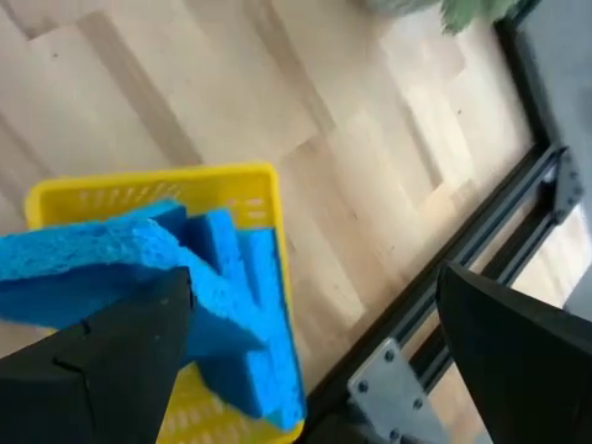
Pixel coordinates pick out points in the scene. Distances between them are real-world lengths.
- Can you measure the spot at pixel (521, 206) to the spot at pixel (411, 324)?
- Around 177 mm.
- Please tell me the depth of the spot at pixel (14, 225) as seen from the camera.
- Around 202 mm.
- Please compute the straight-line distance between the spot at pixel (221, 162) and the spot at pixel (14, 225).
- Around 119 mm.
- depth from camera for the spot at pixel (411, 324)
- Around 325 mm.
